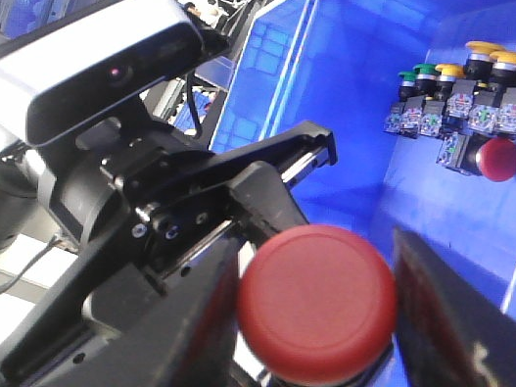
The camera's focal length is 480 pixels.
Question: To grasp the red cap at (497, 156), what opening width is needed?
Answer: Maybe 3.6 centimeters.

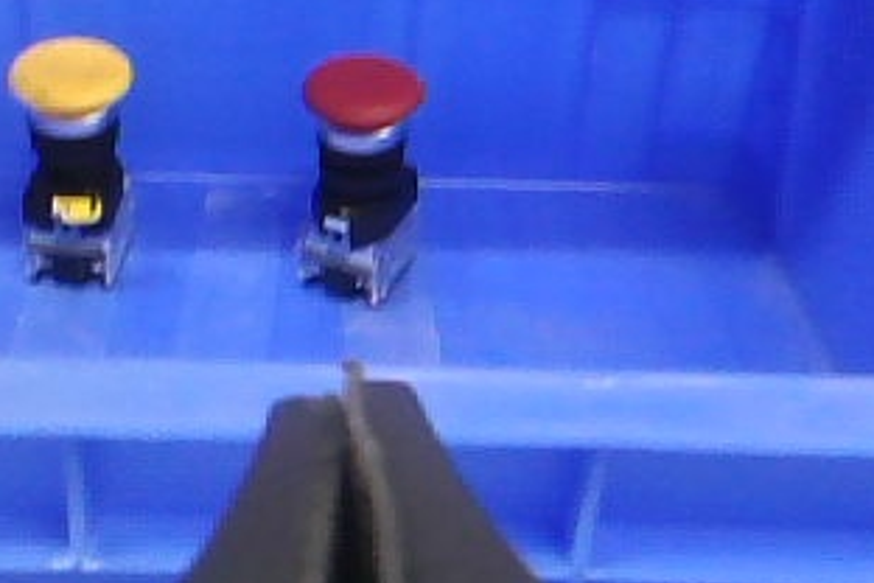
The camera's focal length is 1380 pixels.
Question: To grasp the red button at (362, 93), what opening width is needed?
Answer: Maybe 3.7 centimeters.

